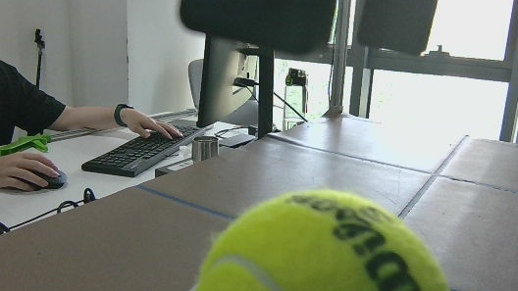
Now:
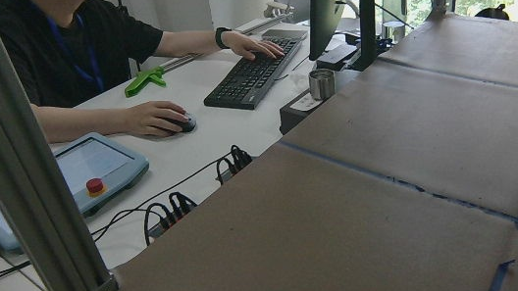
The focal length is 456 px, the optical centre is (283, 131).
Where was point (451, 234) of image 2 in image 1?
hidden
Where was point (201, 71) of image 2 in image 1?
[91, 143]
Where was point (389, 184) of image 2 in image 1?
hidden
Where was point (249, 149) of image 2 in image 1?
hidden
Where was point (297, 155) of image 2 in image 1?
[151, 197]
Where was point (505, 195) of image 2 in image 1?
hidden
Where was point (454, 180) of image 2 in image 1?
hidden
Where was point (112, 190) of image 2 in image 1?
out of view
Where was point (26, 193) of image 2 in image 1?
out of view
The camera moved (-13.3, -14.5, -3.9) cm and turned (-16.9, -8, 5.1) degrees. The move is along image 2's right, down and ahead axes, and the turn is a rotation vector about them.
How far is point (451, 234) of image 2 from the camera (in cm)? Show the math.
In image 1: hidden, so can't triangulate
Estimated depth ≈ 60.6 cm
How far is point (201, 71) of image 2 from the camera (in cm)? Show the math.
In image 1: (91, 143)
Lens distortion: small
Corrected for the turn = (91, 143) rotated by (16.9, 8, -5.1) degrees = (154, 22)
Disparity in y = 22 − 71 = -49 px
Pixels from centre = 22 − 131 = -109 px
Depth = (focal length × move down − pixels from centre × move ahead) ÷ disparity = (456 × (-14.5) − (-109) × (-3.9)) ÷ (-49) = (-6612 − 425.1) ÷ (-49) = -7037.1 ÷ (-49) = 143.6 cm
